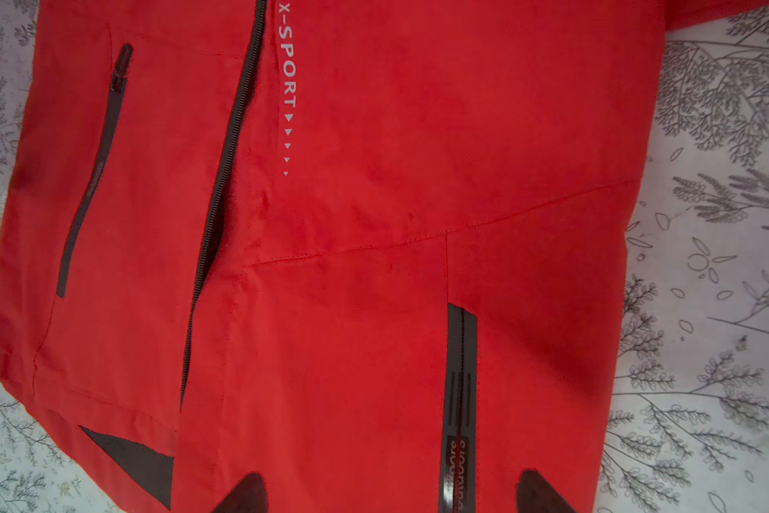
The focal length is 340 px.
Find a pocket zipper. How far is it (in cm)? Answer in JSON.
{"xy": [117, 81], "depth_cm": 26.8}
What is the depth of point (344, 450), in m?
0.178
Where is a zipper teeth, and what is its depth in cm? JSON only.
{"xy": [250, 67], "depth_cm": 20.8}
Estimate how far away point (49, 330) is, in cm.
29.7
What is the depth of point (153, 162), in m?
0.247
